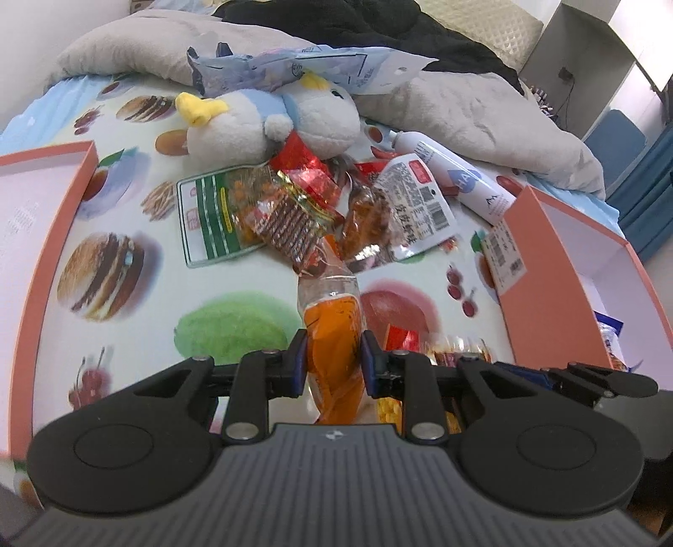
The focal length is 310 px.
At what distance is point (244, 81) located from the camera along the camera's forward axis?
0.31 meters

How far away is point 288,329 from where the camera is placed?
26.2cm

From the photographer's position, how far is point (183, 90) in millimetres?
443

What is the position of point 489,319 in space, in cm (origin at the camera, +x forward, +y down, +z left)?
(33.8, 6.5, -18.3)

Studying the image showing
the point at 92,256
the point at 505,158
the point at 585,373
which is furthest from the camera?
the point at 505,158

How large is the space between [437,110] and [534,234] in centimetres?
31.4

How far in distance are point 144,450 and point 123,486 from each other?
0.036ft

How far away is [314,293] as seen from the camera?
0.15 m

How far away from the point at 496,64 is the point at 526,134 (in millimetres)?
360

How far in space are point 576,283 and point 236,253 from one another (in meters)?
0.33

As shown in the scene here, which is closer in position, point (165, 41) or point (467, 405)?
point (467, 405)

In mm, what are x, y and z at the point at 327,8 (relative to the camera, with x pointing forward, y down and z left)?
(507, -546, 17)

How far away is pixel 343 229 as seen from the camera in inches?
12.55

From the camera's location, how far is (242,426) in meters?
0.06

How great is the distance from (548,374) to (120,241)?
0.38 metres

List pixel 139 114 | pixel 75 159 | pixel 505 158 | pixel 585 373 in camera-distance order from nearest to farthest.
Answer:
pixel 585 373 < pixel 75 159 < pixel 139 114 < pixel 505 158

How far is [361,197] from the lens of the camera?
12.52 inches

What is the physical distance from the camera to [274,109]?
1.004 feet

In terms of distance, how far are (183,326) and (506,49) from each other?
2.16 m

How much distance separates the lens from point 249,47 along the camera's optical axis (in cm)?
44.0

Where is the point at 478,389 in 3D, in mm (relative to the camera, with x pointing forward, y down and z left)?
(77, 35, -40)

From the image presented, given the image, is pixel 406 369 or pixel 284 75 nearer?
pixel 406 369
